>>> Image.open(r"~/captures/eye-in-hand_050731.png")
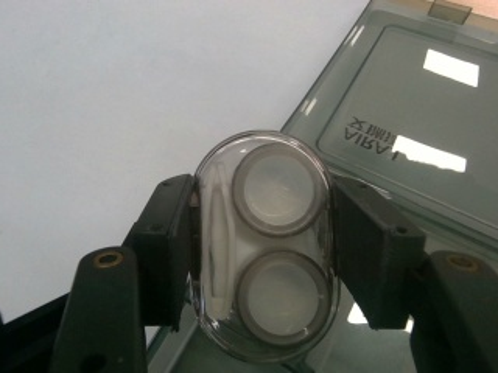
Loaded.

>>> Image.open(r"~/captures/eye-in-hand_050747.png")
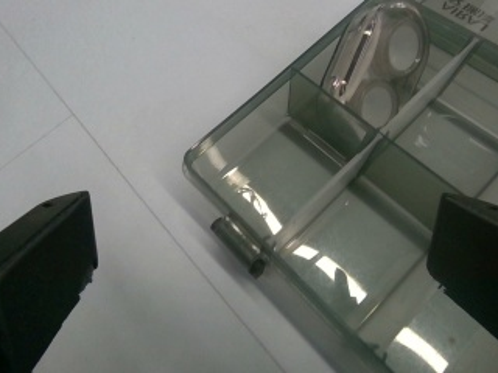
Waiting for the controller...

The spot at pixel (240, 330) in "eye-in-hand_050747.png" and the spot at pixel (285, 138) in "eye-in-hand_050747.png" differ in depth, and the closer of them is the spot at pixel (240, 330) in "eye-in-hand_050747.png".
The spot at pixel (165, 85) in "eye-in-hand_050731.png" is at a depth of 20.0 cm.
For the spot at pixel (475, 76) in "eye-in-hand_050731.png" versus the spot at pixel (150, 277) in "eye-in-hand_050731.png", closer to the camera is the spot at pixel (150, 277) in "eye-in-hand_050731.png".
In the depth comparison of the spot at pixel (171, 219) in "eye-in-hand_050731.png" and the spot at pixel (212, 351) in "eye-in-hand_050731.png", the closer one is the spot at pixel (171, 219) in "eye-in-hand_050731.png".
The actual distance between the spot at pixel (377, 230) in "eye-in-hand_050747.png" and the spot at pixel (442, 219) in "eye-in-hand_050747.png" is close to 7.7 cm.
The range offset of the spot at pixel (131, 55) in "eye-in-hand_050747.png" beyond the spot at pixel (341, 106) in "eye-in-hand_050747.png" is 6.8 cm.
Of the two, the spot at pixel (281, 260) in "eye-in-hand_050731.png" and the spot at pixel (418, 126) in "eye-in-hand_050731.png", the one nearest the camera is the spot at pixel (281, 260) in "eye-in-hand_050731.png".
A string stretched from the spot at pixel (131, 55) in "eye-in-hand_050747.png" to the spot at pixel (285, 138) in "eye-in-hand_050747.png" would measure 11.5 cm.
